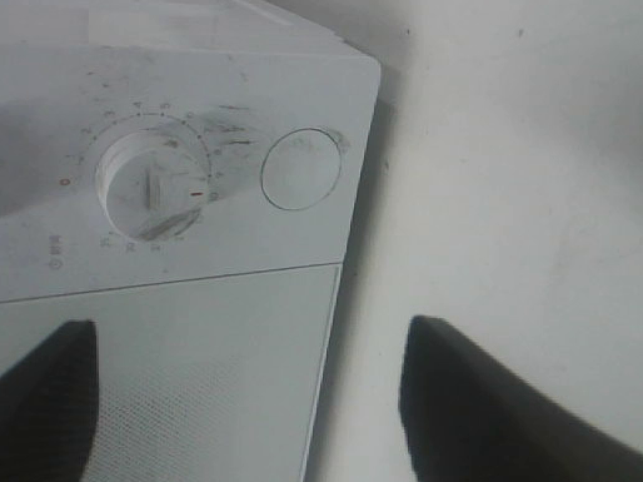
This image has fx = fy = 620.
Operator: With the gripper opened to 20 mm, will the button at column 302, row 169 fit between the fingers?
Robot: no
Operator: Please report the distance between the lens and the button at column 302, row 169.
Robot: Looks like 248 mm.
